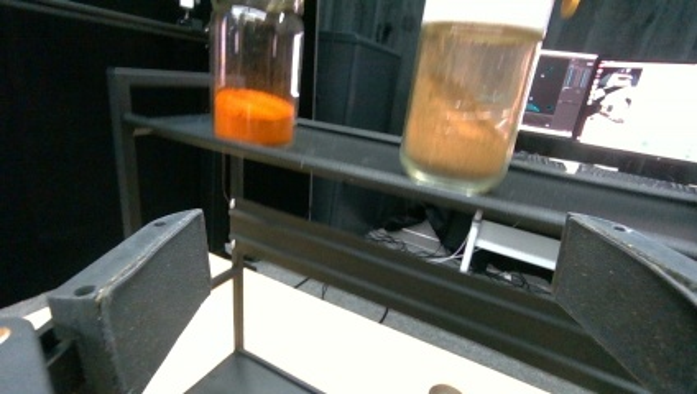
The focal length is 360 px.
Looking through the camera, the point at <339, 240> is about 294 millimetres away.
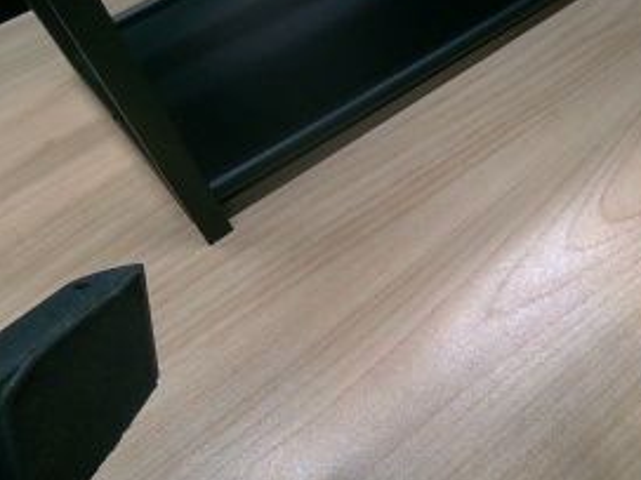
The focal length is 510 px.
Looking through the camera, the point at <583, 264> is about 120 millimetres away.
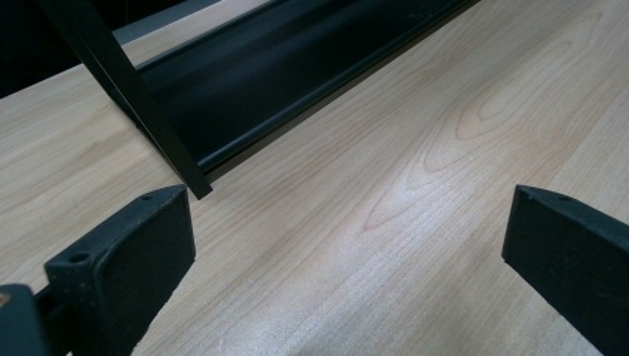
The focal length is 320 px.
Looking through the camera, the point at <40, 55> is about 1370 millimetres away.
